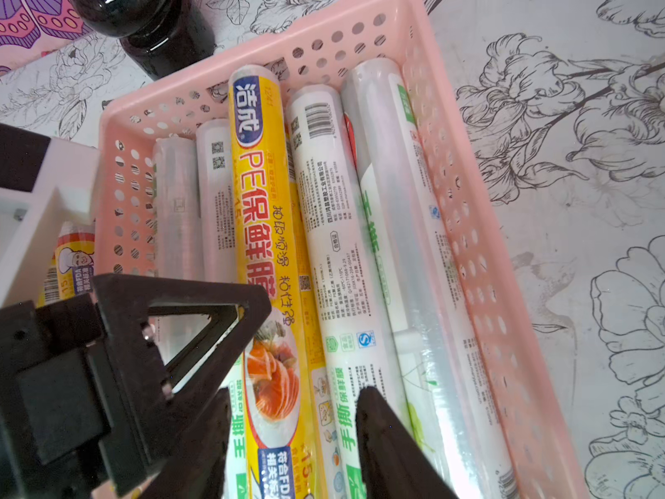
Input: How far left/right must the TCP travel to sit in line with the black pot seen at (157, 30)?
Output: Left 14.0 centimeters.
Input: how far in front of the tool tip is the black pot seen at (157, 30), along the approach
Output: Approx. 27.3 centimeters.
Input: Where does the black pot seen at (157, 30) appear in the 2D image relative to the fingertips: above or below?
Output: Above.
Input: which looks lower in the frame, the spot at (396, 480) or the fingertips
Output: The spot at (396, 480).
